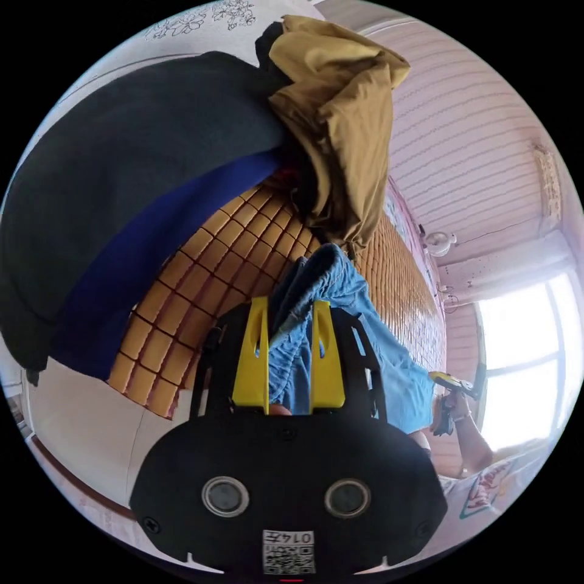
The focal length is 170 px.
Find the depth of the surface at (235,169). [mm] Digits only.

103

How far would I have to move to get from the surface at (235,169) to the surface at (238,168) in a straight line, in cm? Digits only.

0.3

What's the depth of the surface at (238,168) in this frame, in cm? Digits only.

10.5

